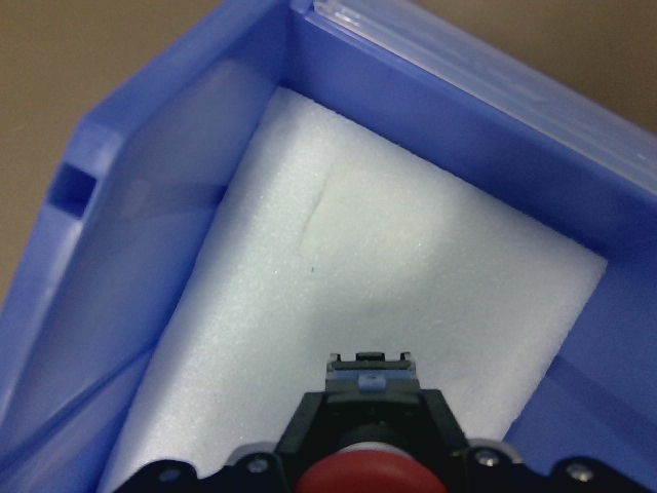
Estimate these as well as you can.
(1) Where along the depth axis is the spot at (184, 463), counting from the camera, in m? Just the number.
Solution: 0.109
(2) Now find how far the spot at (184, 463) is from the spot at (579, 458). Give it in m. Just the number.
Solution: 0.089
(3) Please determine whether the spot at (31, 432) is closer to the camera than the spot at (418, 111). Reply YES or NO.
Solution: YES
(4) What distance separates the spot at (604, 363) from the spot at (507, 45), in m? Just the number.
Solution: 0.155
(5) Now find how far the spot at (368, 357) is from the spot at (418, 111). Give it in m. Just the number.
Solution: 0.099
